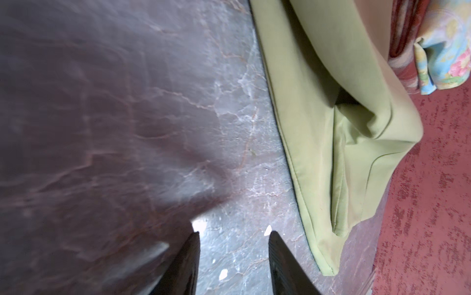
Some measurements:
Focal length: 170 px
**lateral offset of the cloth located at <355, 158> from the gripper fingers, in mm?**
right: 153 mm

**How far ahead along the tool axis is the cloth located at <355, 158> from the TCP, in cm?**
11.4 cm

